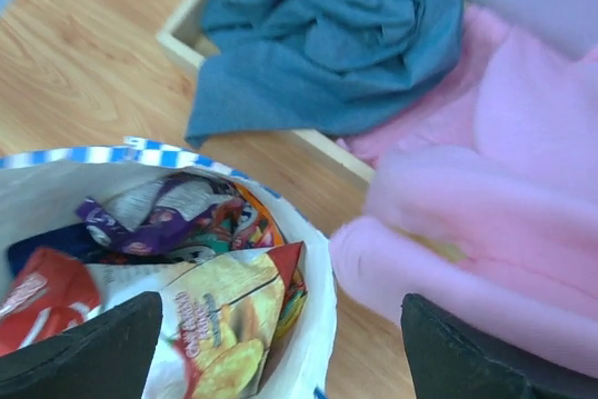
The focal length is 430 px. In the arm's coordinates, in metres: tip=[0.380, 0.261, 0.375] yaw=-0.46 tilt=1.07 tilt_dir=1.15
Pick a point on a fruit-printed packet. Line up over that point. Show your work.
Fruit-printed packet: pixel (223, 301)
Going straight down, the gripper lands at: (306, 322)
Offset right in the picture ≈ -0.061 m
Offset up in the picture ≈ 0.015 m
Picture right, in the arm's axes = (cos(yaw), sin(yaw)) = (cos(-0.46), sin(-0.46)) = (0.896, -0.444)
Picture up, in the arm's axes = (-sin(yaw), cos(yaw)) = (0.444, 0.896)
Move = offset right × picture right + offset up × picture up = -0.061 × (0.896, -0.444) + 0.015 × (0.444, 0.896) = (-0.048, 0.041) m
Target = tip + move = (0.380, 0.261) + (-0.048, 0.041) = (0.332, 0.302) m
Distance to move = √((-0.048)² + 0.041²) = 0.063 m
Lined up before moving (within 0.02 m)? 0.063 ≥ 0.02, so no
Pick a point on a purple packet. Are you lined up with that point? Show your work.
Purple packet: pixel (147, 220)
Going straight down, the gripper lands at: (306, 322)
Offset right in the picture ≈ -0.150 m
Offset up in the picture ≈ 0.094 m
Picture right, in the arm's axes = (cos(yaw), sin(yaw)) = (cos(-0.46), sin(-0.46)) = (0.896, -0.444)
Picture up, in the arm's axes = (-sin(yaw), cos(yaw)) = (0.444, 0.896)
Move = offset right × picture right + offset up × picture up = -0.150 × (0.896, -0.444) + 0.094 × (0.444, 0.896) = (-0.093, 0.151) m
Target = tip + move = (0.380, 0.261) + (-0.093, 0.151) = (0.287, 0.412) m
Distance to move = √((-0.093)² + 0.151²) = 0.177 m
Lined up (within 0.02 m)? 0.177 ≥ 0.02, so no
